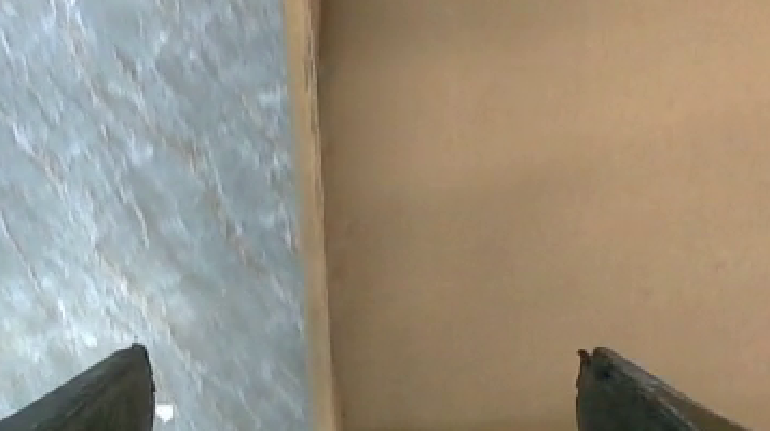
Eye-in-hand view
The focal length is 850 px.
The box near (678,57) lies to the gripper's right.
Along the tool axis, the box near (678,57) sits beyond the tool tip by 4 in.
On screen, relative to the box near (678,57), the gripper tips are lower.
